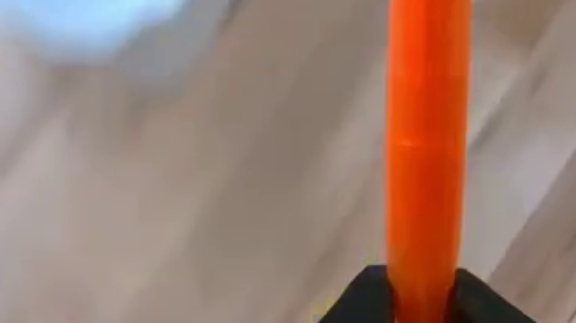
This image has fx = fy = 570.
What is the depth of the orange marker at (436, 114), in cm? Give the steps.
Actual size ≈ 1.2 cm
Edges: (387, 113), (466, 115)
Apparent size = √((466 − 387)² + (115 − 113)²) = 79 px
Distance = focal length × actual size ÷ apparent size = 570 × 1.2 ÷ 79 = 8.7 cm
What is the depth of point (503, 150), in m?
0.281
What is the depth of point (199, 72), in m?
0.285
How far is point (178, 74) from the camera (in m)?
0.274
